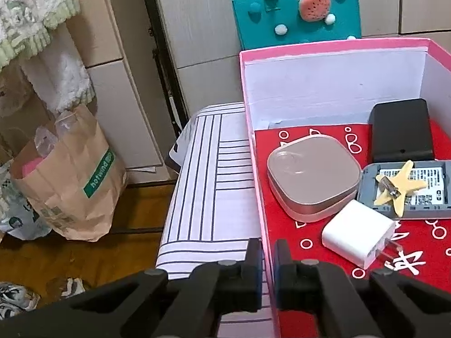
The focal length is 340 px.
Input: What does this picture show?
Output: A black gripper reaches toward an open pink-edged box holding several small objects on red patterned fabric, with a striped cloth and a paper bag to the left.
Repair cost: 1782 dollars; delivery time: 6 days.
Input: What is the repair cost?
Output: The repair cost is 1782 dollars.
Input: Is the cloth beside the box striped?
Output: Yes, it is striped.
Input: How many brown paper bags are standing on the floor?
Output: There is one brown paper bag.
Input: To grasp the white charger at (x=356, y=235), what opening width is needed?
Output: 0.045 m.
